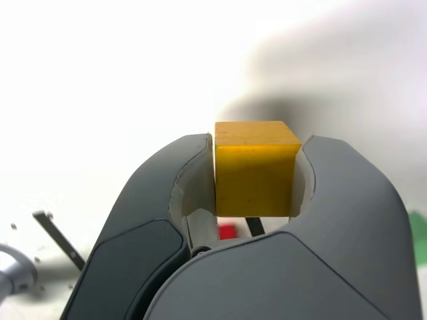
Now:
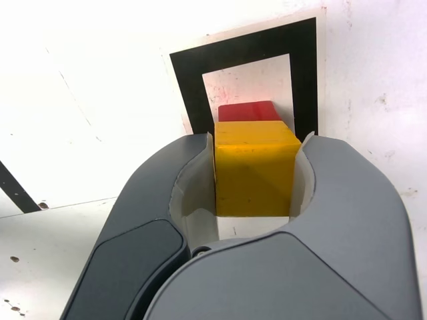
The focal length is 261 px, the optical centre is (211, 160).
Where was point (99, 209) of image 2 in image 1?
hidden
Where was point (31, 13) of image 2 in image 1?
[101, 188]
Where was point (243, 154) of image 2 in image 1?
moved
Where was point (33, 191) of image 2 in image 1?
hidden
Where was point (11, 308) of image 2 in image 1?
out of view
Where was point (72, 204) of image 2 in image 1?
hidden
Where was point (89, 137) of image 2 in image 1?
hidden
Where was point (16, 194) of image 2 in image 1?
hidden
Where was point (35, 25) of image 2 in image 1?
[103, 192]
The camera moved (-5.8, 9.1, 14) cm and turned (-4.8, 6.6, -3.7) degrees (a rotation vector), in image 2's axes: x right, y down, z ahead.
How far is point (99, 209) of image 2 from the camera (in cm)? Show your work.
Match in image 1: hidden, so can't triangulate
Depth ≈ 25.3 cm
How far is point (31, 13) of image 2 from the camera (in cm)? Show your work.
Match in image 1: (101, 188)
Lens distortion: small
Without the rotation = (101, 188) rotated by (4.8, -6.6, 3.7) degrees = (63, 158)
Disparity in y = 158 - 13 = 145 px
Pixels from centre = 158 - 160 = -2 px
Depth = (focal length × move down - pixels from centre × move ahead) / disparity = (261 × 9.1 - (-2) × 14) / 145 = (2375.1 - (-28)) / 145 = 2403.1 / 145 = 16.6 cm
